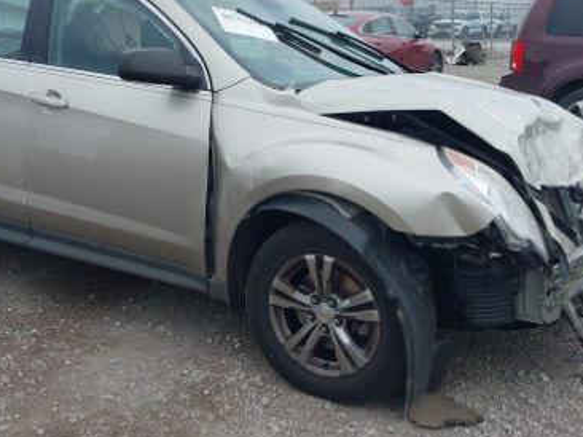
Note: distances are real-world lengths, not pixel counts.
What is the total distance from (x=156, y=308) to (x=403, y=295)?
170cm

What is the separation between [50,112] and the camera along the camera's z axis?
12.9 ft

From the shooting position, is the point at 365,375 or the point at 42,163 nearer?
the point at 365,375

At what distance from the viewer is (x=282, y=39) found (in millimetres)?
4127

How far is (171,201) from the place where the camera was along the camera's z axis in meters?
3.67

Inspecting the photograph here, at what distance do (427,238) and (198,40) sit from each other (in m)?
1.41

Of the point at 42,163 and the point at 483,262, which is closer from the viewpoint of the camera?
the point at 483,262

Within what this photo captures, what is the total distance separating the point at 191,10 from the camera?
12.6ft

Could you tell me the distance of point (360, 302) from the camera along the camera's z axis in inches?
128

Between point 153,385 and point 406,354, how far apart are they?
1134 millimetres

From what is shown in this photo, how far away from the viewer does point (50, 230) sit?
4.15 meters

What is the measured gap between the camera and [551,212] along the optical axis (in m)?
3.56

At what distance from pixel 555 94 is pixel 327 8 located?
13.9 metres

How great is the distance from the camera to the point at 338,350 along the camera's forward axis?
3344 mm

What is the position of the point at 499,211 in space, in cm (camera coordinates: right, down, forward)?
(76, -3, 307)

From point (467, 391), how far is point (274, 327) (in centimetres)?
87

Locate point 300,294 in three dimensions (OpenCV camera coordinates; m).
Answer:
(0.03, 0.31, 3.41)

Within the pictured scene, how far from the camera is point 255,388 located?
3.56 m

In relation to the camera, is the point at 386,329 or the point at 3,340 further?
the point at 3,340

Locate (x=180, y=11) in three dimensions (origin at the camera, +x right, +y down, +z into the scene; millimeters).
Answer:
(-516, -962, 3776)

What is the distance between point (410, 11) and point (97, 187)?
98.4ft
